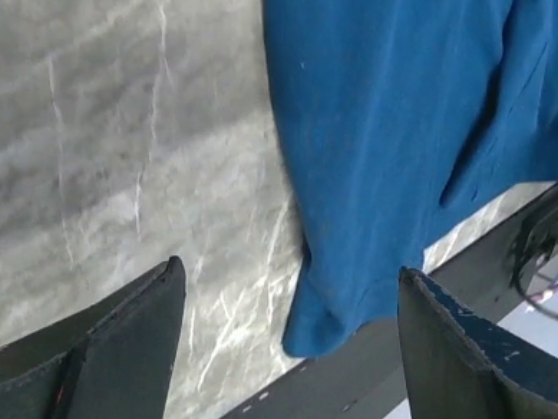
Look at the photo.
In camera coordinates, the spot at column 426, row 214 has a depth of thirty centimetres.
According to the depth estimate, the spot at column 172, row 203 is nineteen centimetres from the camera.
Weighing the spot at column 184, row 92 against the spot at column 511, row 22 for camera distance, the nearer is the spot at column 184, row 92.
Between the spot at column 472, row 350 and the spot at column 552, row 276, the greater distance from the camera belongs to the spot at column 552, row 276.
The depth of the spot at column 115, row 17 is fifteen centimetres.
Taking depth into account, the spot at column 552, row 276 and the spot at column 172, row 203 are forty-four centimetres apart.
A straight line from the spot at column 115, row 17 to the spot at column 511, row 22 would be twenty-one centimetres long.
